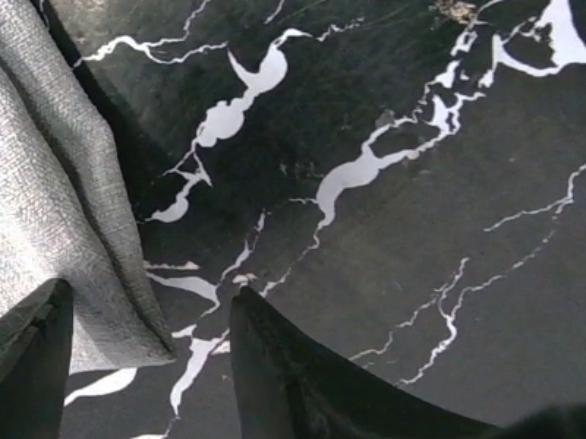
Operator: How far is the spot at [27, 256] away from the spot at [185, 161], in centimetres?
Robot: 4.7 centimetres.
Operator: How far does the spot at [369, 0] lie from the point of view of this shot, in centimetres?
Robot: 14.4 centimetres.
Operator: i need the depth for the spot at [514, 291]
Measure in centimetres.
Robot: 18.0 centimetres.
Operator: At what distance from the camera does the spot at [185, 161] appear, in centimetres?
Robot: 15.6 centimetres.
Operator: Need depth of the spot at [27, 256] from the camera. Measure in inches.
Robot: 5.9 inches.
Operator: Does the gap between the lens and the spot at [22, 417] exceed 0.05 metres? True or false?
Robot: True.
